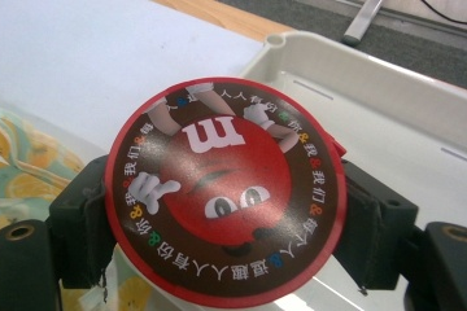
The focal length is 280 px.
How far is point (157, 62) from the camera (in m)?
0.263
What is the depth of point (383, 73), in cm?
20.1
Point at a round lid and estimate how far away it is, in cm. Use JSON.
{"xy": [226, 196], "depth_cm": 7.3}
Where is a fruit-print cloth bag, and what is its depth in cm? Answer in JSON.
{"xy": [14, 184], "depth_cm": 17.1}
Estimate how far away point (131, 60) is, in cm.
26.7
